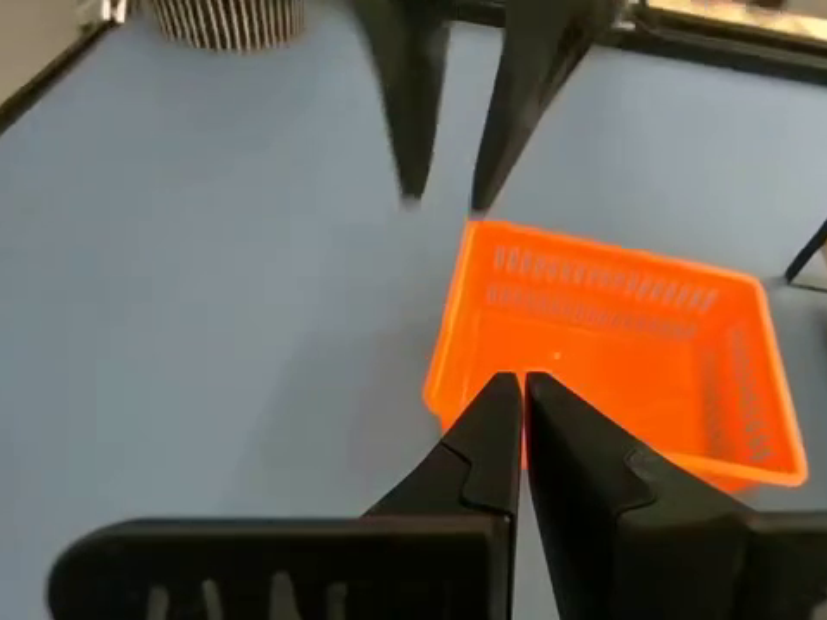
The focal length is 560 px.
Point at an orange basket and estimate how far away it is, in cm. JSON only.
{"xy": [643, 325], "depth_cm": 31.4}
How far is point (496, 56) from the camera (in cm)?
51.3
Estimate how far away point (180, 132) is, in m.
0.381
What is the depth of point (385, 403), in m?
0.272
